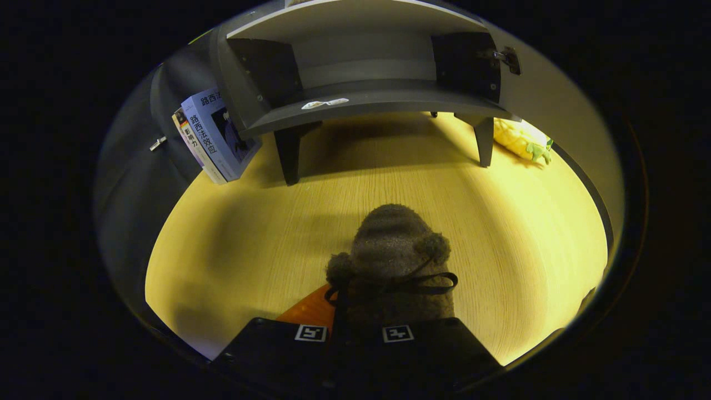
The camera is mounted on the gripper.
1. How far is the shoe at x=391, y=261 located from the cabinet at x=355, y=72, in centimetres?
roughly 45.0 centimetres
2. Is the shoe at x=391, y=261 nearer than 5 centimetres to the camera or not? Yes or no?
No
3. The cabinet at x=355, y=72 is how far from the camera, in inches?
Somewhere near 12.3 inches.
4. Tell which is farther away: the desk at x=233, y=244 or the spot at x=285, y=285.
The desk at x=233, y=244, it's more distant.
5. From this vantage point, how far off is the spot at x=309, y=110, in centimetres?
Depth: 16.2 centimetres.
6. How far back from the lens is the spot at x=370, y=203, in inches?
8.6 inches or so.
